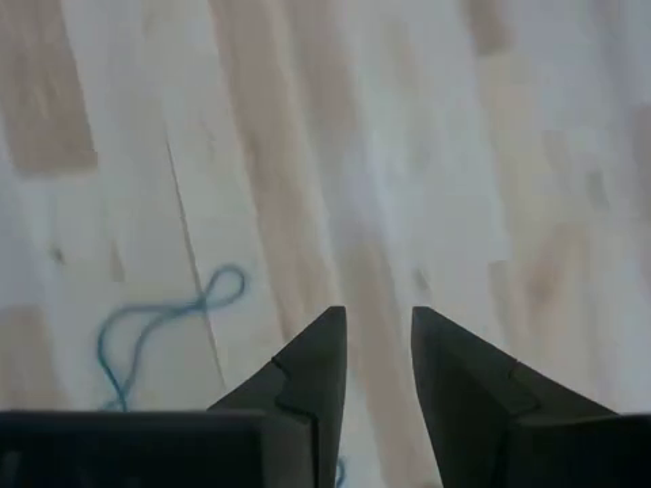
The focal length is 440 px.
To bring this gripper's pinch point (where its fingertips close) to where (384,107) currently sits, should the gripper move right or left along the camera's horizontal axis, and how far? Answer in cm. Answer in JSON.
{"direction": "right", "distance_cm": 2.8}

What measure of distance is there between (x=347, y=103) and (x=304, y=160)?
50 mm

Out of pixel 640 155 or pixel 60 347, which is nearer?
pixel 60 347

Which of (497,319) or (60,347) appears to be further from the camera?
(497,319)

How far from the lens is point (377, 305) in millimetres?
303

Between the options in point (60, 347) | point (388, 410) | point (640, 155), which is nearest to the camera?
point (60, 347)

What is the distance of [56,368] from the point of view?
10.71 inches

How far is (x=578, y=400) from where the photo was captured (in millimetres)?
62

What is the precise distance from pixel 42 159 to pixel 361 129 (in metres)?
0.203

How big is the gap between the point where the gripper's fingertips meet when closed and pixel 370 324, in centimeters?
19.7

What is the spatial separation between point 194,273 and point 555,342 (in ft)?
0.871

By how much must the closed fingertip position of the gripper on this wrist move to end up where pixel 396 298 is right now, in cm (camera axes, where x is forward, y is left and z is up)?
(19.6, -3.6, -1.9)

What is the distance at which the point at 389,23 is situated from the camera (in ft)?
1.009

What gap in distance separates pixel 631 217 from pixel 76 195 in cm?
39.9

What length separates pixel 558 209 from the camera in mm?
325

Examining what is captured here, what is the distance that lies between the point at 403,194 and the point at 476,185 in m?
0.056

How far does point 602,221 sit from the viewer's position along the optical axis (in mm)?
330

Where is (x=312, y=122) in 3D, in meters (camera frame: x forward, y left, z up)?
(0.298, 0.008, 0.082)

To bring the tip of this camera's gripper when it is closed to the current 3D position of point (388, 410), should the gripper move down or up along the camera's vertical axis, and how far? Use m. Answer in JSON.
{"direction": "down", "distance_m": 0.096}

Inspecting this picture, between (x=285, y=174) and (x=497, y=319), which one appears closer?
(x=285, y=174)

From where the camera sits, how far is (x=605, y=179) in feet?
1.088

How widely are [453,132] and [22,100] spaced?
11.05 inches

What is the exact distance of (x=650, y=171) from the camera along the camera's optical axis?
33.7cm

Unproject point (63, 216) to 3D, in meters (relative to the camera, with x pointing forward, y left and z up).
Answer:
(0.274, 0.162, 0.017)

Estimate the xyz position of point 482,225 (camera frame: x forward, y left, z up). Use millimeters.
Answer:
(315, -114, 13)

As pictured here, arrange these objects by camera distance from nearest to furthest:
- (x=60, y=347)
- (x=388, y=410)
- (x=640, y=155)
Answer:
(x=60, y=347) → (x=388, y=410) → (x=640, y=155)

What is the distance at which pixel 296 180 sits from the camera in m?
0.296
